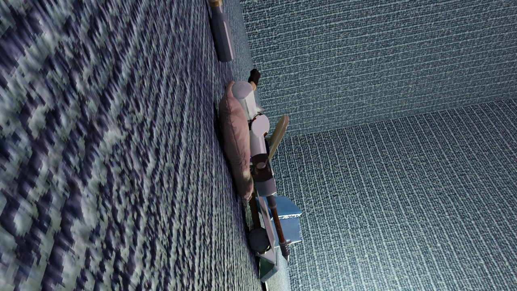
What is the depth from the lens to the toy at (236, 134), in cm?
87.4
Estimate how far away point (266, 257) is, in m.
1.10
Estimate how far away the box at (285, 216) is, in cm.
120.8
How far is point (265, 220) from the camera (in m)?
1.01
